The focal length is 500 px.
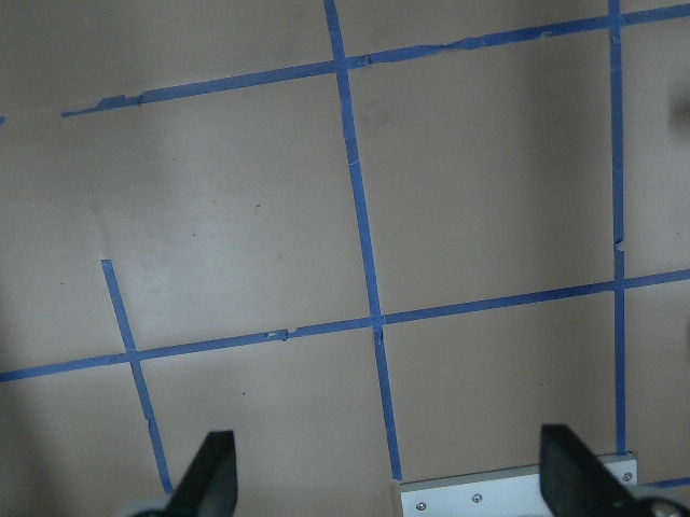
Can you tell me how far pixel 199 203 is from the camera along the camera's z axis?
0.464 metres

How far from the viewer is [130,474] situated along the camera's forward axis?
1.766 ft

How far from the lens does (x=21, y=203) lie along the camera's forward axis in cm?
46.3

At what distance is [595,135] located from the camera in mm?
452

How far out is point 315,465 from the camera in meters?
0.537

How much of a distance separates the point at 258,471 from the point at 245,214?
0.914ft

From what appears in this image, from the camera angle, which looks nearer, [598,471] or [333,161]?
[598,471]

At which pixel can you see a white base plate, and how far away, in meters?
(518,499), 0.541 meters

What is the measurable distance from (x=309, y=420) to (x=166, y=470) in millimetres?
166

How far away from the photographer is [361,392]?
20.29 inches

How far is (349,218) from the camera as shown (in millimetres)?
469

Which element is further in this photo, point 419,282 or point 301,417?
point 301,417

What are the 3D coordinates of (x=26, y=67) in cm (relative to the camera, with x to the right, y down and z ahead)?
(-27.9, -16.7, 43.3)

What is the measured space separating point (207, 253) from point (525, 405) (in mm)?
358

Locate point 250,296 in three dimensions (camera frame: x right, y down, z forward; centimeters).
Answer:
(-9.4, 3.7, 48.8)

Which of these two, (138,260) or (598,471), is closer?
(598,471)

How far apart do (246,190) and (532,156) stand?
263 millimetres

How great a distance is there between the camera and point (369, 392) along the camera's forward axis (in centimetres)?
51.5
